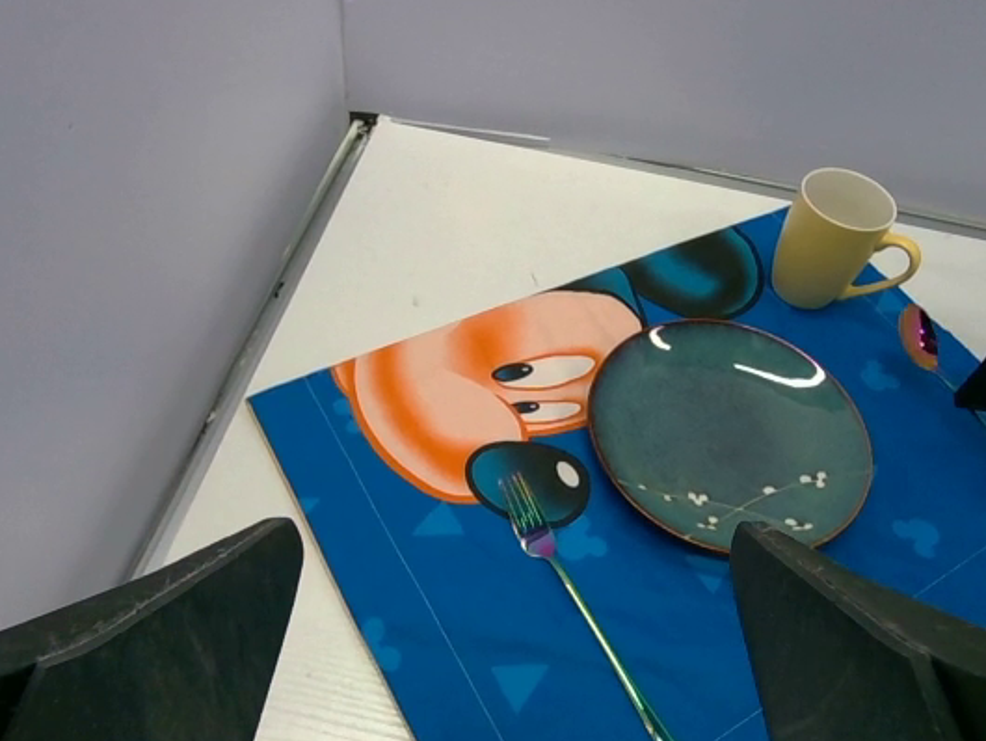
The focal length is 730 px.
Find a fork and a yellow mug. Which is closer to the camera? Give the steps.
Fork: pixel (527, 520), depth ≈ 49.9 cm
Yellow mug: pixel (841, 215), depth ≈ 61.8 cm
Depths: 49.9 < 61.8
Closer: fork
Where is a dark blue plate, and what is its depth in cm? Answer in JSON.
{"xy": [722, 429], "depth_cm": 55.6}
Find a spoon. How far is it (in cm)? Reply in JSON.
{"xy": [916, 330], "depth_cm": 60.8}
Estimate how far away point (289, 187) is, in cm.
65.0
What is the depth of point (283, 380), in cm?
54.6
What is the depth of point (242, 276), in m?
0.590
